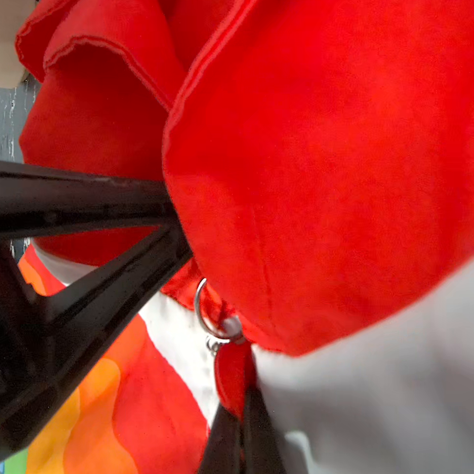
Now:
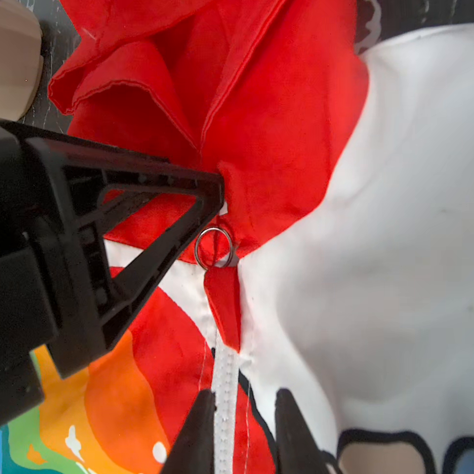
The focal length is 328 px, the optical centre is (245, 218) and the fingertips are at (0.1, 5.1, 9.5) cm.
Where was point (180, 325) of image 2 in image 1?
[171, 390]
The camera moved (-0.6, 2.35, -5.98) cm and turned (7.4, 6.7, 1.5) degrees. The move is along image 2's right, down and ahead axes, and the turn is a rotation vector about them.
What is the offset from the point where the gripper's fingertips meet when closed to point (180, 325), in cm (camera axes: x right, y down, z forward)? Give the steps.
Match in image 1: (171, 390)
Lens distortion: small
Corrected for the turn = (171, 390) rotated by (-7.4, -6.7, -1.5) degrees = (127, 459)
Disparity in y = 459 − 325 = 134 px
Pixels from centre = 459 − 218 = 241 px
Depth = (focal length × move down − pixels from centre × move ahead) / disparity = (328 × 2.35 − 241 × (-5.98)) / 134 = (770.8 − (-1441.18)) / 134 = 2211.98 / 134 = 16.5 cm
Right of the camera ≈ -3.2 cm
Down from the camera ≈ 5.0 cm
Offset = (right, down, depth) − fingertips = (-3.2, 5.0, 16.5) − (0.1, 5.1, 9.5) = (-3.3, -0.1, 7.0) cm
Between the fingers? no
